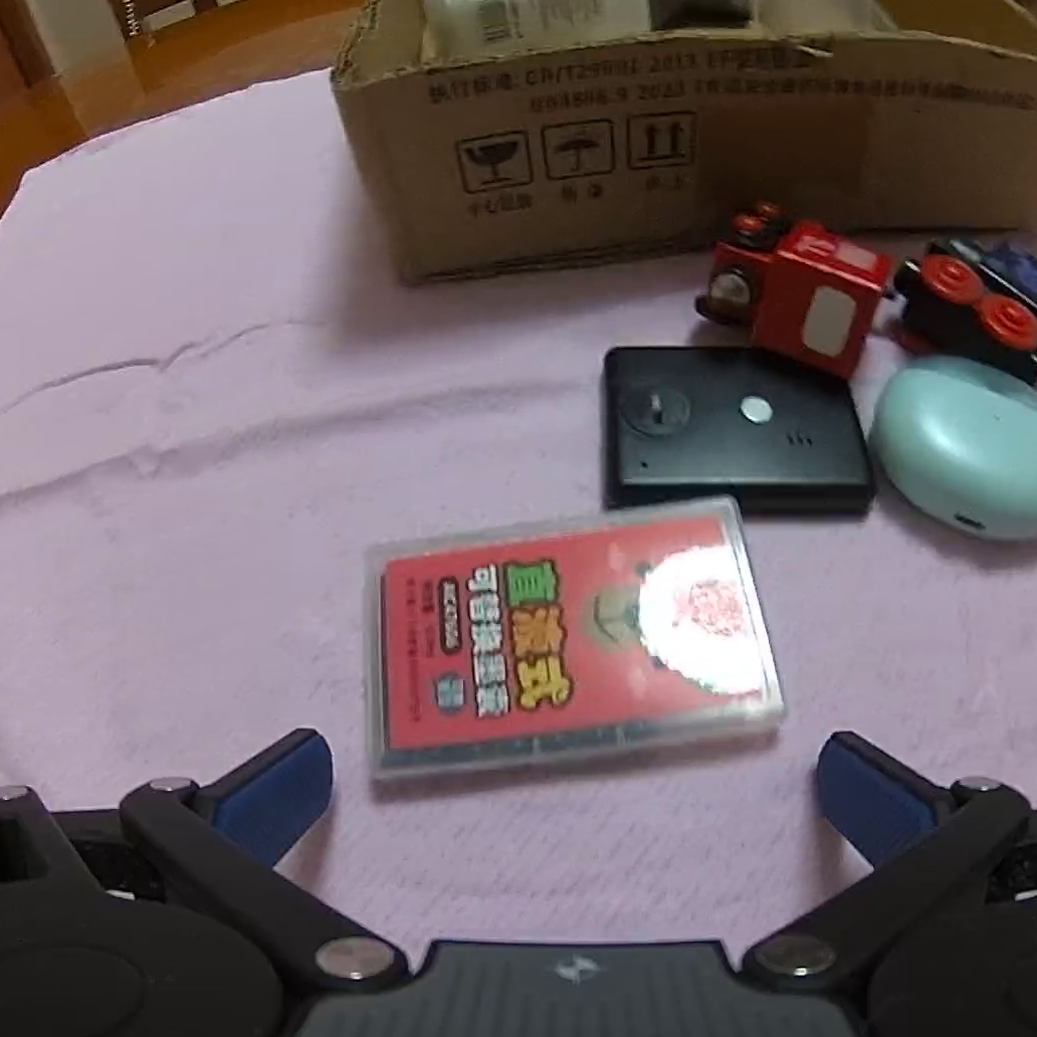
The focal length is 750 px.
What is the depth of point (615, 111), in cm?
18.0
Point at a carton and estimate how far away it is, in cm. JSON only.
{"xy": [715, 117], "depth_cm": 18.5}
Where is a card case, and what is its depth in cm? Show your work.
Pixel: (570, 634)
Opposite edges: (369, 669), (761, 613)
Size in the image = √((761 − 369)² + (669 − 613)²) = 396 px
Physical size ≈ 8.6 cm
Distance = focal length × physical size / size in the image = 750 × 8.6 / 396 = 16.3 cm
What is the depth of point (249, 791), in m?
0.108
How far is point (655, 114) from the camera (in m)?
0.182
